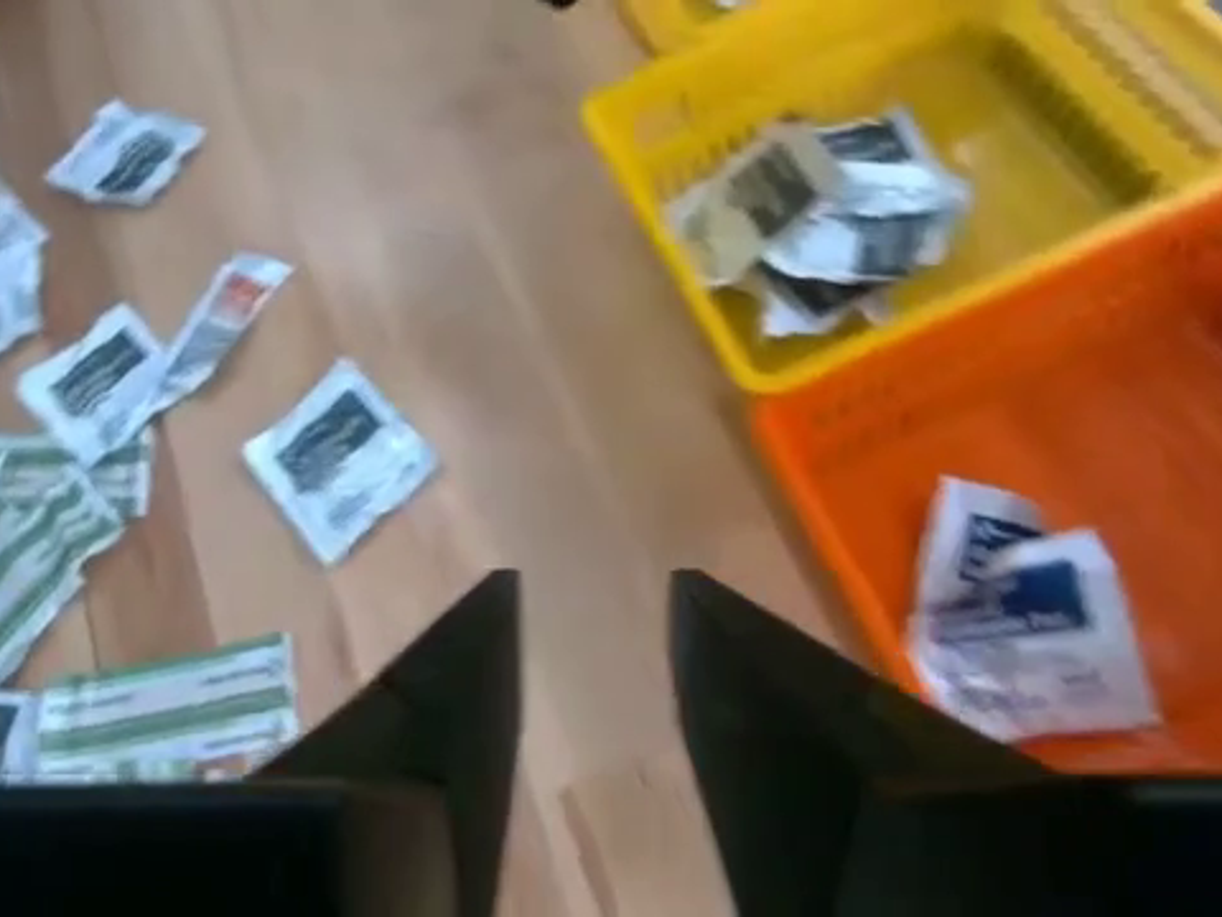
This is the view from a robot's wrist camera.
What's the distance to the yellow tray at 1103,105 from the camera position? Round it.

24 cm.

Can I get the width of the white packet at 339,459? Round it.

It measures about 5 cm.

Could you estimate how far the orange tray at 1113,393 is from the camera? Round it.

That's 24 cm.

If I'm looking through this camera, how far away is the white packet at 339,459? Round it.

About 28 cm.

